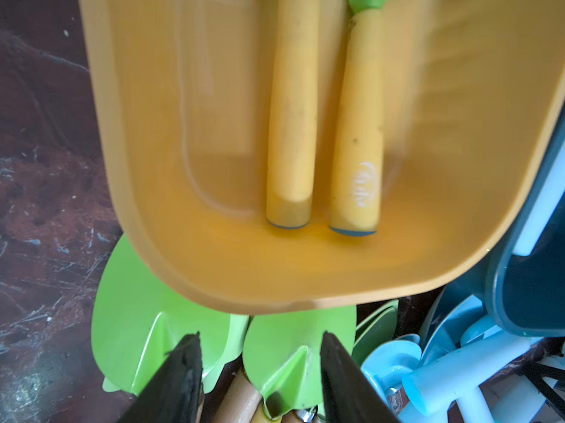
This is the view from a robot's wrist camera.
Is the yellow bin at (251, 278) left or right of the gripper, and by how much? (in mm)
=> Left: 3 millimeters.
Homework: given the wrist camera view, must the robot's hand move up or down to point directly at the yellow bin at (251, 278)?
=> Up.
